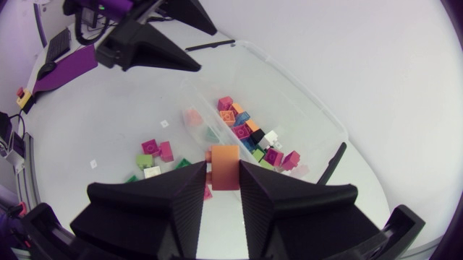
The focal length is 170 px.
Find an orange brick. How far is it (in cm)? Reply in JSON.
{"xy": [226, 166], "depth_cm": 10.4}
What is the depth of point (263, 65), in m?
0.317
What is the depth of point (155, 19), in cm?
70.2
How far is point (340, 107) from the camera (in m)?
0.472
